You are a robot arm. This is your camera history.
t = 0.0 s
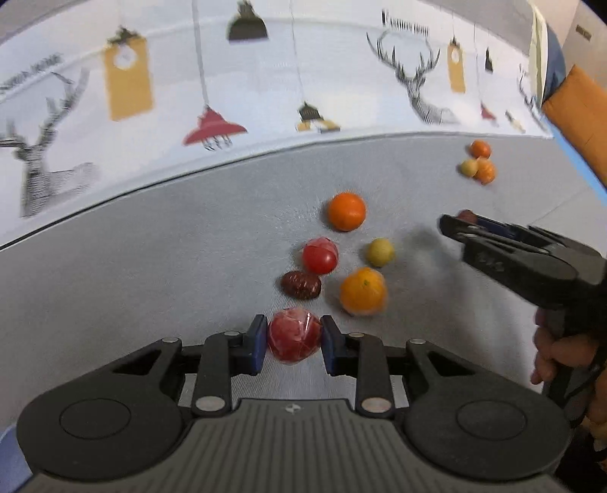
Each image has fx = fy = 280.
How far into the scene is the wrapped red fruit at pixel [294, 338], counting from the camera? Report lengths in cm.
Along the camera's viewing axis, the wrapped red fruit at pixel [294, 338] is 12.9 centimeters out.
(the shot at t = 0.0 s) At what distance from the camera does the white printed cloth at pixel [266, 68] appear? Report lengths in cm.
The camera sees the white printed cloth at pixel [266, 68] at a depth of 32.5 centimeters.
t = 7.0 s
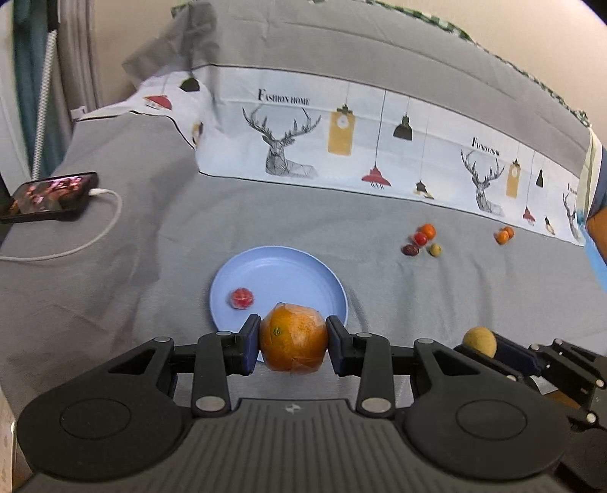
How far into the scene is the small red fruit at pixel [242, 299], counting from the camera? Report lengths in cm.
The image puts the small red fruit at pixel [242, 299] at a depth of 38.3 centimeters.
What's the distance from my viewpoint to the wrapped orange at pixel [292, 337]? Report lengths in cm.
The depth of the wrapped orange at pixel [292, 337] is 12.2 centimeters.
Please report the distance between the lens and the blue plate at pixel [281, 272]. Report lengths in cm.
From where the picture was taken, the blue plate at pixel [281, 272] is about 44.8 centimeters away.
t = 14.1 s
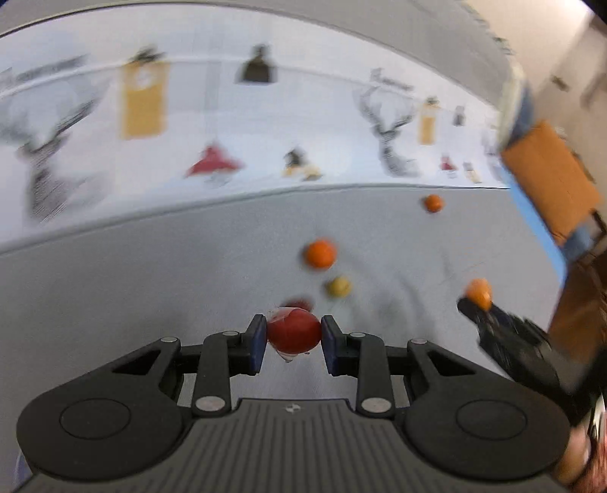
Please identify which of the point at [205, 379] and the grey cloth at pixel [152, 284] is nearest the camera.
Of the grey cloth at pixel [152, 284] and the point at [205, 379], the one nearer the lens is the point at [205, 379].
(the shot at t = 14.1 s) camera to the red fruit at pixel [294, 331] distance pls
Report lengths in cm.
Measured from the camera, the red fruit at pixel [294, 331] is 13.0 centimeters away.
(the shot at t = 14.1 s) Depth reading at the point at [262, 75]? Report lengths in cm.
The range from the camera to the point at [262, 75] is 36.1 centimeters.
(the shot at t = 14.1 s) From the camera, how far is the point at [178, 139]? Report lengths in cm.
The camera is separated from the point at [178, 139] by 34.6 centimeters.
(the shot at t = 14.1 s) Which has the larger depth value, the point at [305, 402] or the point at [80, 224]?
Of the point at [305, 402] and the point at [80, 224], the more distant from the viewpoint is the point at [80, 224].
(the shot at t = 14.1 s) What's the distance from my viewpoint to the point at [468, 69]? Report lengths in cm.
The point at [468, 69] lies at roughly 54.9 centimeters from the camera.
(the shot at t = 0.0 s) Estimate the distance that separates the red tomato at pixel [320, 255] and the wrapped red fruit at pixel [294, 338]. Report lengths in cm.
Going straight from the red tomato at pixel [320, 255] to the wrapped red fruit at pixel [294, 338] covers 10.9 centimeters.
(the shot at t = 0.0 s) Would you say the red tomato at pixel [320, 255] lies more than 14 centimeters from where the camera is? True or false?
True.
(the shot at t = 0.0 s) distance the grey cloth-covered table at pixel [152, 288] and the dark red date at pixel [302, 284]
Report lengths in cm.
The dark red date at pixel [302, 284] lies at a distance from the grey cloth-covered table at pixel [152, 288] of about 12.5 centimeters.
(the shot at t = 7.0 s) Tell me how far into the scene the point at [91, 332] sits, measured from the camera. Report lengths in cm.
The point at [91, 332] is at a depth of 23.3 centimeters.
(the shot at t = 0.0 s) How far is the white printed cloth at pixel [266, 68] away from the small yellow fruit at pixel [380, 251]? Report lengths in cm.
In the real scene, the white printed cloth at pixel [266, 68] and the small yellow fruit at pixel [380, 251] are separated by 28.7 centimeters, point to point.
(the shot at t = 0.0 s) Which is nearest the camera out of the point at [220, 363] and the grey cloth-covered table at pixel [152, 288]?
Of the point at [220, 363] and the grey cloth-covered table at pixel [152, 288], the shallower in depth is the point at [220, 363].
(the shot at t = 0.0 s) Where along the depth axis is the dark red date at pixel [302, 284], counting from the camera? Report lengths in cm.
The image puts the dark red date at pixel [302, 284] at a depth of 22.3 centimeters.
